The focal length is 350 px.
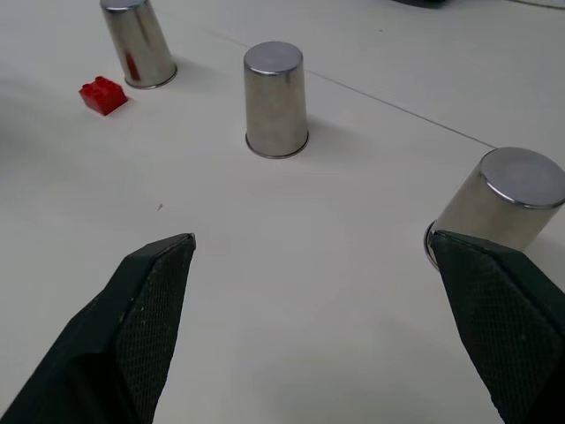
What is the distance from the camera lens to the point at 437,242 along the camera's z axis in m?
0.10

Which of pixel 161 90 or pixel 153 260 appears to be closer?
pixel 153 260

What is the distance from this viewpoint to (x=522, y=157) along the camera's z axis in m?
0.19

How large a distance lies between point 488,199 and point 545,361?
0.487 feet

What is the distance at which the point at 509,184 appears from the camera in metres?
0.18

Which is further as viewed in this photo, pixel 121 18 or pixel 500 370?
pixel 121 18

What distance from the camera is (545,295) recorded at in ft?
0.21

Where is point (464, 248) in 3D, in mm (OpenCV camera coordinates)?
(46, 9, 85)

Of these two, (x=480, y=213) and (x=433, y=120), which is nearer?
(x=480, y=213)

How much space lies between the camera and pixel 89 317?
0.06m

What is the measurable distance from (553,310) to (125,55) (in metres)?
0.39

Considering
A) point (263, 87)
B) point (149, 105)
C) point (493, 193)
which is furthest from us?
point (149, 105)

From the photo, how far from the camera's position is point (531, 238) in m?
0.20

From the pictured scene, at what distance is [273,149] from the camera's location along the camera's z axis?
0.986 feet

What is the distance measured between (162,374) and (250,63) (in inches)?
9.06

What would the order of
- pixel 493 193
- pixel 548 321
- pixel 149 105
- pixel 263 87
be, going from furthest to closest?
pixel 149 105
pixel 263 87
pixel 493 193
pixel 548 321

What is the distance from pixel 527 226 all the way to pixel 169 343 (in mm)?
196

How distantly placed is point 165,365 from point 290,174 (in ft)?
0.75

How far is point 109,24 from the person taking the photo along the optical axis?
0.33m

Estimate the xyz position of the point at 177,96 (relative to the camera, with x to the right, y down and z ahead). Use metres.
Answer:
(-0.103, -0.119, 0.358)

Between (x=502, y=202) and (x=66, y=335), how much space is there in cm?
20.1

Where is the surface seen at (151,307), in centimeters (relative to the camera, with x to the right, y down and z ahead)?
(-2.6, 2.0, 7.0)

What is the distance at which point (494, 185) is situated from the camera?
0.18 metres
